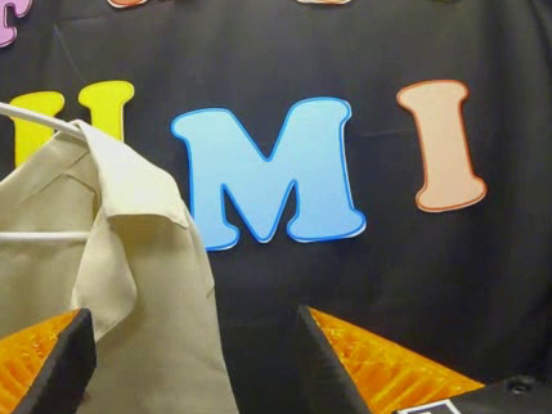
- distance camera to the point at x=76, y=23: 77.2 centimeters
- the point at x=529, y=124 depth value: 77.6 centimeters
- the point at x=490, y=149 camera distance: 78.5 centimeters
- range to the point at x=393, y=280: 78.0 centimeters
